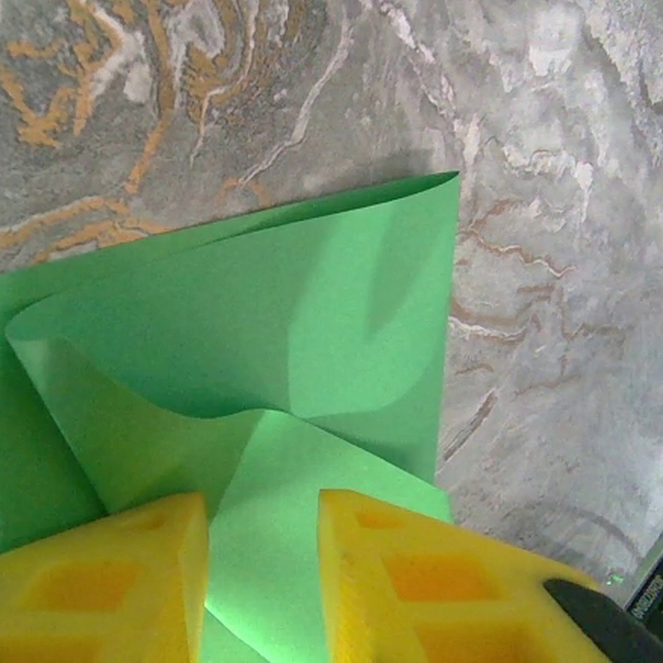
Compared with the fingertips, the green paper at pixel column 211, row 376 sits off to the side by 0.3 in left.
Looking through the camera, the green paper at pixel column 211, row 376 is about 3.4 in away.
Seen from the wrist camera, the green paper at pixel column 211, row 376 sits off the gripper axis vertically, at 1.0 in up.
